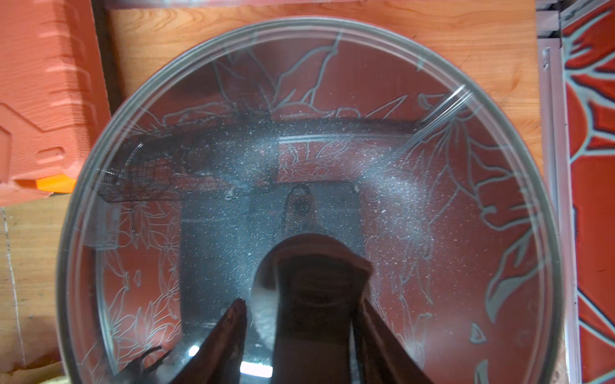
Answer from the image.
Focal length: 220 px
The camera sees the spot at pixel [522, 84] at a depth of 22.5 centimetres.
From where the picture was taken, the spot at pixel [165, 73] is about 14.5 centimetres away.
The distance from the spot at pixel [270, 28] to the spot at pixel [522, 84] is 26.7 centimetres.
